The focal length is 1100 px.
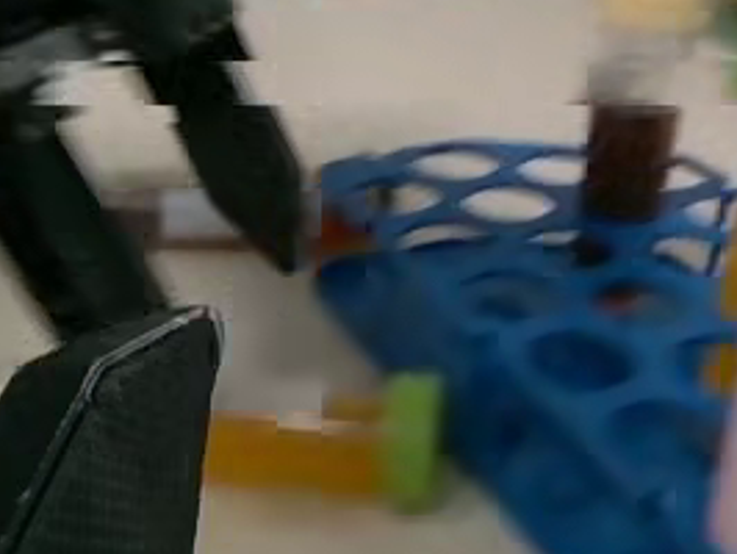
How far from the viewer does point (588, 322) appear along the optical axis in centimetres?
28.0

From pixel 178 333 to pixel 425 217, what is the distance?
0.242 meters

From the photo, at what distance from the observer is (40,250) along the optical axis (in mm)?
257

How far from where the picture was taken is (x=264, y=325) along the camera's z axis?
35.4 centimetres

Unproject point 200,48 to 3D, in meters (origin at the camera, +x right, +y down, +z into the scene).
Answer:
(-0.041, -0.056, 0.278)

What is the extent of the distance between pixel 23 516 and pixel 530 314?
0.762 feet

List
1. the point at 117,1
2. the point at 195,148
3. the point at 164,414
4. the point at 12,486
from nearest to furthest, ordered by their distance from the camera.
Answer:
the point at 12,486
the point at 164,414
the point at 117,1
the point at 195,148

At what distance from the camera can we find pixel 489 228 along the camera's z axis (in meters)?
0.327

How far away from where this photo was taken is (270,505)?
0.274 m

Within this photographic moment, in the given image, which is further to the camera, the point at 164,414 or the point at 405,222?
the point at 405,222

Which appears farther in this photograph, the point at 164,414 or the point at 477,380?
the point at 477,380

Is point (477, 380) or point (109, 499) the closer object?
point (109, 499)

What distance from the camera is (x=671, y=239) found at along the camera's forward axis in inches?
13.11

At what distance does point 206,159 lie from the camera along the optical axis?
0.971 ft

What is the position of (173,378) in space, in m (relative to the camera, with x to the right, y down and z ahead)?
(-0.016, 0.008, 0.092)

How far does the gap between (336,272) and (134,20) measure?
0.151 meters

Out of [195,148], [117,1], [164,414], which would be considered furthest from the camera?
[195,148]

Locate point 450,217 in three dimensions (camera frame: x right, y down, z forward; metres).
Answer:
(0.025, -0.018, 0.332)

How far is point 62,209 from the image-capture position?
10.03 inches

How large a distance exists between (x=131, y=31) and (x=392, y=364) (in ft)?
0.447

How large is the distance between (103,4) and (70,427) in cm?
16.6

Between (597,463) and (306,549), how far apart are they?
7.4 centimetres

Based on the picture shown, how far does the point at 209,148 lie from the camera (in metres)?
0.292
